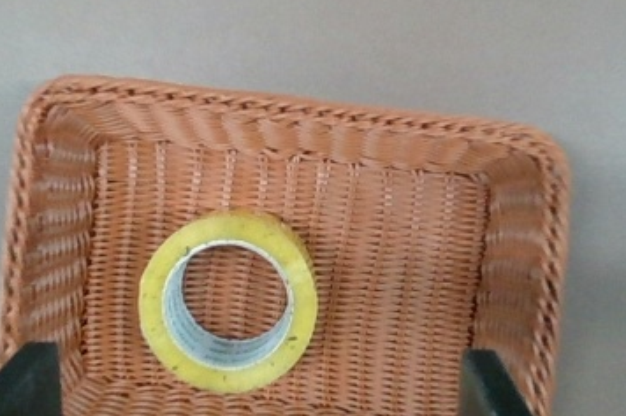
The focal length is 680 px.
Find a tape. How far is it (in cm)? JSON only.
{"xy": [238, 225], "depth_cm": 43.4}
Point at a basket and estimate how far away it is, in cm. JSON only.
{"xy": [280, 106], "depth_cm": 42.2}
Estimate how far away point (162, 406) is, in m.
0.468
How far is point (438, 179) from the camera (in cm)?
47.6
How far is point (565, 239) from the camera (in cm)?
41.2
